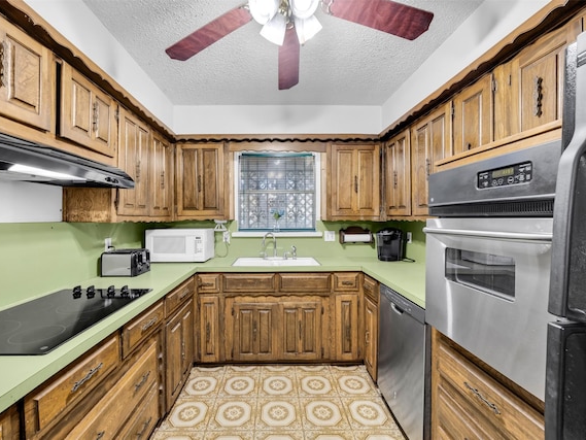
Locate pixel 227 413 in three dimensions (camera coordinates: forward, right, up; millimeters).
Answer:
(1957, -448, -1307)

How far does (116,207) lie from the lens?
1.83 metres

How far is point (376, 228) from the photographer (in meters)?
3.18

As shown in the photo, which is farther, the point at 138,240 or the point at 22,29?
the point at 138,240

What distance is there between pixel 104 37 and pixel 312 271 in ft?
7.25

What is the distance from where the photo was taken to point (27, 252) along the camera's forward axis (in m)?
1.52

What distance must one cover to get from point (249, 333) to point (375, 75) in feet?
7.92

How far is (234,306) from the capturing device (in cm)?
251

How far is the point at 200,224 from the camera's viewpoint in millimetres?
3089

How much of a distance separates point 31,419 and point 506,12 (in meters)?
2.57

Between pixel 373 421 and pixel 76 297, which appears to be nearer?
pixel 76 297

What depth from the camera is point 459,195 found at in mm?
1191

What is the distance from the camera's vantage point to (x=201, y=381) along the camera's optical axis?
232cm

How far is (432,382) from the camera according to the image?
1.51 metres

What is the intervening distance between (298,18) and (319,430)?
7.51 feet

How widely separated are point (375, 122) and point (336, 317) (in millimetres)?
2014

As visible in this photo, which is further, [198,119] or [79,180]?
[198,119]

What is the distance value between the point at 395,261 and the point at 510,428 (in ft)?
6.15

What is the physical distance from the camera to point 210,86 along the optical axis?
8.38 ft

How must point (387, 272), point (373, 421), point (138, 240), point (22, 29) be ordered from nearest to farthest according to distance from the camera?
point (22, 29) < point (373, 421) < point (387, 272) < point (138, 240)

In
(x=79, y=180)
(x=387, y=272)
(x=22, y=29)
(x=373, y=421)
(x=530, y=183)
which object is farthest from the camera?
(x=387, y=272)

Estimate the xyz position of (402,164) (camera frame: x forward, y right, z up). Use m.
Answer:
(2.50, 0.91, 0.47)

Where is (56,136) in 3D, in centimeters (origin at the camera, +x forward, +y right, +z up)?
(131, -110, 39)
